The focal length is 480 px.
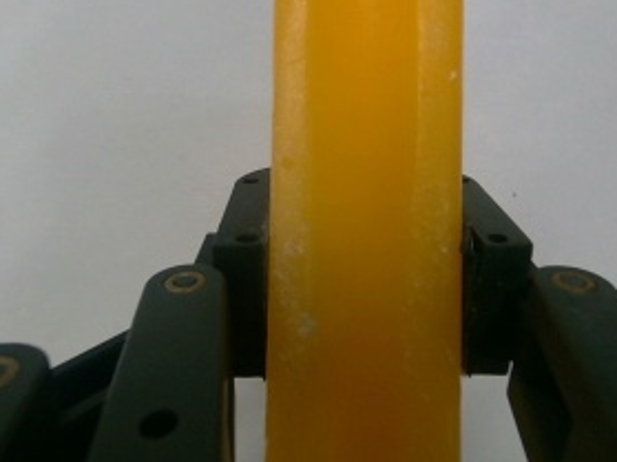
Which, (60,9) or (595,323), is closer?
(595,323)

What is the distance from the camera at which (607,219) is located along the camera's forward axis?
168mm

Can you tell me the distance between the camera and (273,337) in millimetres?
78

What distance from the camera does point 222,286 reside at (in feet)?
0.251

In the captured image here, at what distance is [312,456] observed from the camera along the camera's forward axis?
2.94 inches

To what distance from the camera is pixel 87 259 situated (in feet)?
0.540

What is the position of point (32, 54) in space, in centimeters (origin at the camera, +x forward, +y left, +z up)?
(16.7, 9.6, 6.2)

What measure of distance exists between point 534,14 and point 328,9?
0.127 m

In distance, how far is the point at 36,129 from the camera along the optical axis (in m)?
0.166

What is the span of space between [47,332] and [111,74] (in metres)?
0.091

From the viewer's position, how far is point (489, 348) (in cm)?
8.2

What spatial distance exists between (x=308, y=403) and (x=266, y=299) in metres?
0.018

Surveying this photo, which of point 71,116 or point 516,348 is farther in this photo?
point 71,116

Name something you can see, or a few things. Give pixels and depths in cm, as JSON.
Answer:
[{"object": "yellow block", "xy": [365, 219], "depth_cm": 7.6}]

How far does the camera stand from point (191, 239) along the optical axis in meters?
0.165

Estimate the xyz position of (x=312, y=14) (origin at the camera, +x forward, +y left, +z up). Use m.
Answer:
(0.080, -0.001, 0.037)

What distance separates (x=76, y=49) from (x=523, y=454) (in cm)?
20.9
